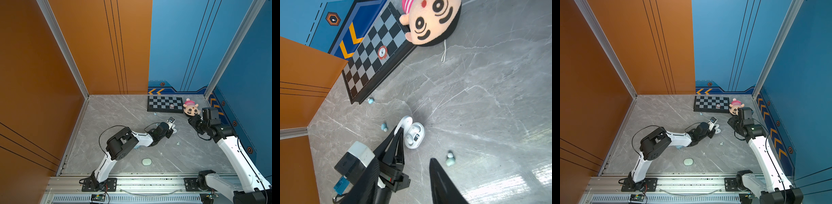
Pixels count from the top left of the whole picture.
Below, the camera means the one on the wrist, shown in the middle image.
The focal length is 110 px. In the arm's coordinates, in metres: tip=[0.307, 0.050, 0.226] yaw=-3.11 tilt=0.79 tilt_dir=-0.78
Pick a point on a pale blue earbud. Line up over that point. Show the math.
Pale blue earbud: pixel (371, 100)
Where the gripper would land: (454, 127)
Error right in the image ≈ -0.279 m
Error up in the image ≈ 0.069 m
Image right, in the arm's axes = (cos(yaw), sin(yaw)) = (cos(-3.11), sin(-3.11)) = (-1.000, -0.032)
Image up, in the arm's axes = (-sin(yaw), cos(yaw)) = (0.032, -1.000)
Move = error right * image right + error up * image up = -0.279 * (-1.000, -0.032) + 0.069 * (0.032, -1.000) = (0.281, -0.060) m
New position = tip + move = (0.307, 0.050) + (0.281, -0.060) = (0.588, -0.010) m
Length of the move = sqrt(0.281^2 + (-0.060)^2) = 0.287 m
Lined up already (within 0.02 m)? 0.287 >= 0.02, so no
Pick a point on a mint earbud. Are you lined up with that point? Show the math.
Mint earbud: pixel (450, 160)
Where the gripper would land: (454, 127)
Error right in the image ≈ -0.008 m
Error up in the image ≈ -0.067 m
Image right, in the arm's axes = (cos(yaw), sin(yaw)) = (cos(-3.11), sin(-3.11)) = (-1.000, -0.032)
Image up, in the arm's axes = (-sin(yaw), cos(yaw)) = (0.032, -1.000)
Move = error right * image right + error up * image up = -0.008 * (-1.000, -0.032) + (-0.067) * (0.032, -1.000) = (0.006, 0.067) m
New position = tip + move = (0.307, 0.050) + (0.006, 0.067) = (0.313, 0.117) m
Length of the move = sqrt(0.006^2 + 0.067^2) = 0.067 m
Lined up (within 0.02 m)? 0.067 >= 0.02, so no
